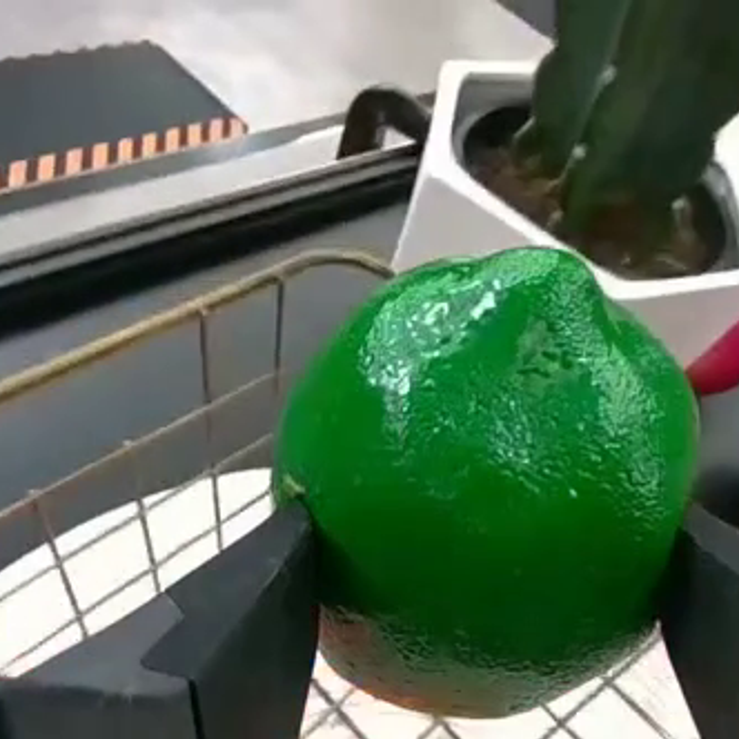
Considering only width, is the glossy green fruit seen at [488, 479] too wide to pass between fingers opened to 2 centimeters? Answer: Yep.
With the gripper camera fixed, should the glossy green fruit seen at [488, 479] be shifted right or left to centre it horizontally? Answer: Left.
